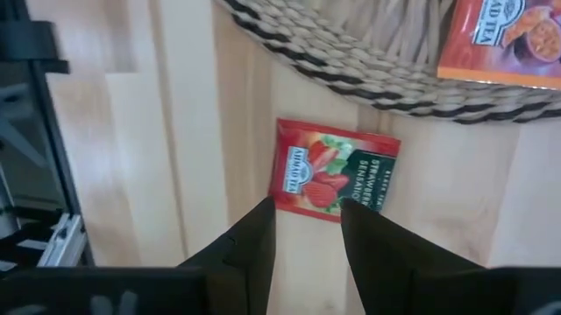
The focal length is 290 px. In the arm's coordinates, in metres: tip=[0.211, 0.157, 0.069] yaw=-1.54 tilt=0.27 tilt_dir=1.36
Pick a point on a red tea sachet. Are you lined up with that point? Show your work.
Red tea sachet: pixel (334, 171)
Where the gripper would land: (329, 156)
Offset right in the image ≈ 0.004 m
Offset up in the image ≈ -0.009 m
Image right, in the arm's axes = (cos(yaw), sin(yaw)) = (cos(-1.54), sin(-1.54)) = (0.031, -1.000)
Image up, in the arm's axes = (-sin(yaw), cos(yaw)) = (1.000, 0.031)
Move = offset right × image right + offset up × image up = 0.004 × (0.031, -1.000) + (-0.009) × (1.000, 0.031) = (-0.009, -0.004) m
New position = tip + move = (0.211, 0.157) + (-0.009, -0.004) = (0.202, 0.153) m
Length of the move = √((-0.009)² + (-0.004)²) = 0.010 m
Lined up (within 0.02 m)? 0.010 < 0.02, so yes
